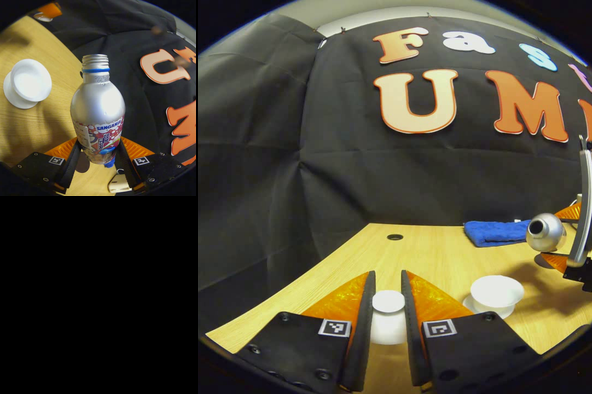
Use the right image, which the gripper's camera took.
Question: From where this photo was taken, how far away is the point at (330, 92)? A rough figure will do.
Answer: Maybe 57 cm.

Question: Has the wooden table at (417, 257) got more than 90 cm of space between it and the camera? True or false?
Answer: false

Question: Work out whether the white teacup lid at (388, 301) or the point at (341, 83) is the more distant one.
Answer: The point at (341, 83) lies farther out.

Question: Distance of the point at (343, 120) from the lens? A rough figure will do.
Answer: It's about 61 cm away.

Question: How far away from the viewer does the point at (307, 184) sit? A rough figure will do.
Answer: It's about 66 cm away.

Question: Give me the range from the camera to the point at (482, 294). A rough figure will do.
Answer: About 19 cm.

